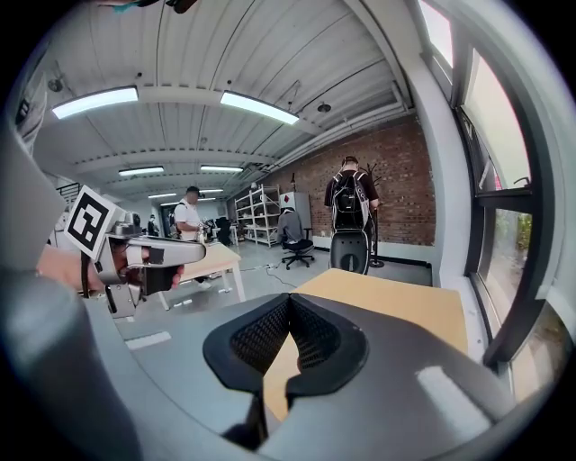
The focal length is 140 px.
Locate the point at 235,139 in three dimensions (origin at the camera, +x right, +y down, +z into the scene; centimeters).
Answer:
(-128.5, -214.5, 284.8)

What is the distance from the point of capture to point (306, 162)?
3.439 m

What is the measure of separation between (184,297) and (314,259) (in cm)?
256.0

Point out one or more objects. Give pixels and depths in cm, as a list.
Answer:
- tabletop (386,302): 37.0 cm

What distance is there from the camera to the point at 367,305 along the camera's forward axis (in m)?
0.386

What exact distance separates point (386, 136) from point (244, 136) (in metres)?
2.994

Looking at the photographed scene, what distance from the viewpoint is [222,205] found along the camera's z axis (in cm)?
629.1

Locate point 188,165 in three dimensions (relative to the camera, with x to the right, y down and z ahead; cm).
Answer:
(-322.2, -201.0, 359.9)

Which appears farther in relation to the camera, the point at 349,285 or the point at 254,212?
the point at 254,212

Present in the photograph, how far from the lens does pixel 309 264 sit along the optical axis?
8.352ft

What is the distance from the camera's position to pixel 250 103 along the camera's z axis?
4.568 feet

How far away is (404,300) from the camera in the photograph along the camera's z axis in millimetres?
352

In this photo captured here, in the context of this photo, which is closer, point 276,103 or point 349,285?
point 349,285

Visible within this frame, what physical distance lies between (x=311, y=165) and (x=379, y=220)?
211.1 centimetres

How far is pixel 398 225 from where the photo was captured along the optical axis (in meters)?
2.013

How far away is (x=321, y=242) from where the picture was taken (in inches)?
137.42

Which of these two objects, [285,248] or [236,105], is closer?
[236,105]

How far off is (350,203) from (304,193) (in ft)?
7.986
